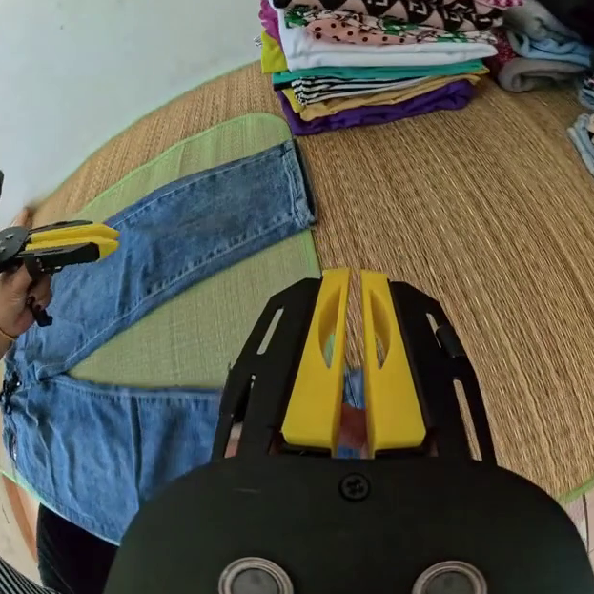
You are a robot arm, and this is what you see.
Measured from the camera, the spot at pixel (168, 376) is 35.9 centimeters away.
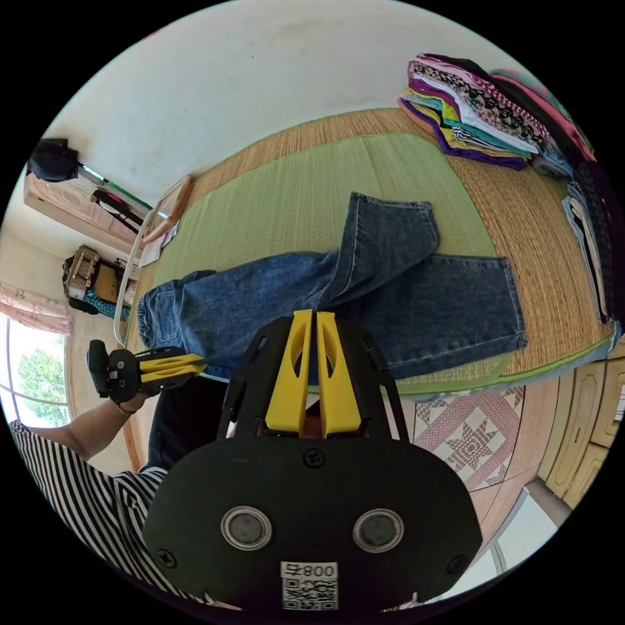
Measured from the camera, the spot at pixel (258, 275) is 39.7 centimeters away.
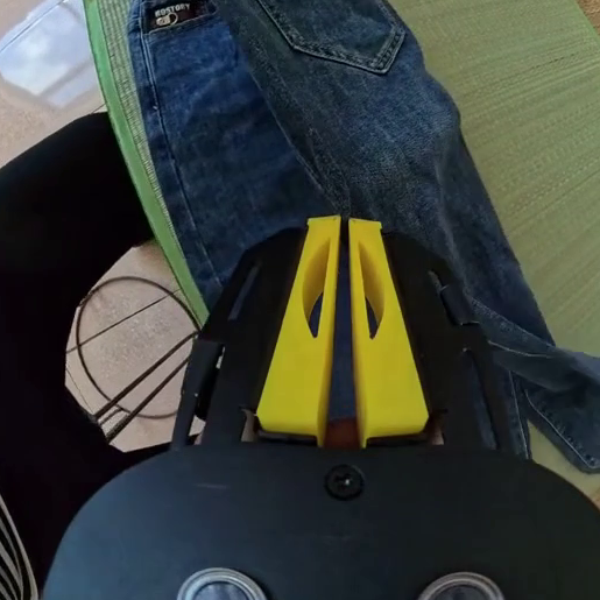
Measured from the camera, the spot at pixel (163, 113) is 31.1 centimeters away.
